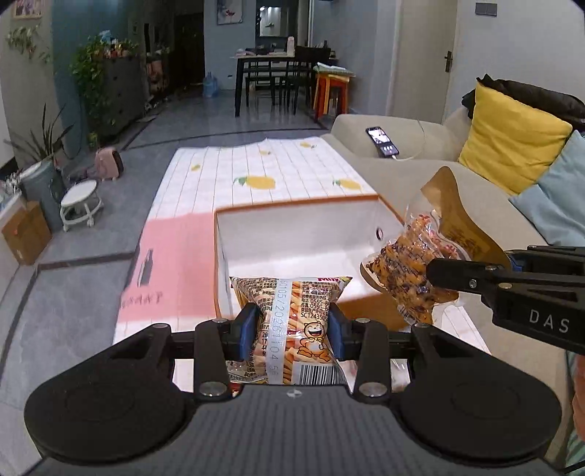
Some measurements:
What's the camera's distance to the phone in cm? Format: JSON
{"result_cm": 95.8}
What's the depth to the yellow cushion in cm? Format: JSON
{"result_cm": 70.6}
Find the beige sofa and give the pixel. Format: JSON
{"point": [421, 172]}
